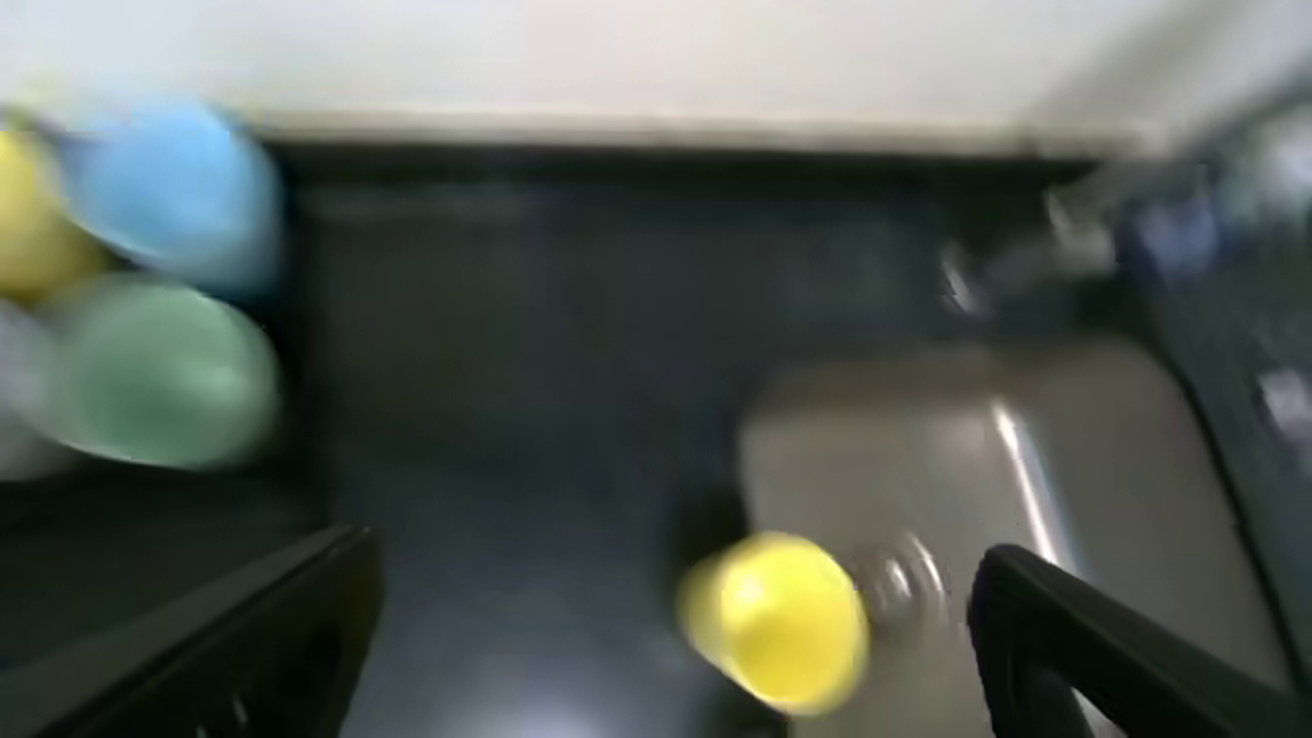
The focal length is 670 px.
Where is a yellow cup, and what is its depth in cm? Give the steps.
Position in the image: (775, 616)
Endpoints: (730, 680), (834, 558)
Size in pixels = √((834 - 730)² + (680 - 558)²) = 160 px
Physical size ≈ 7.5 cm
Distance = focal length × physical size / size in pixels = 670 × 7.5 / 160 = 31.4 cm
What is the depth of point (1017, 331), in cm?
52.6
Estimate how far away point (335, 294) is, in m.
0.359
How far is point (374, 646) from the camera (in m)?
0.322
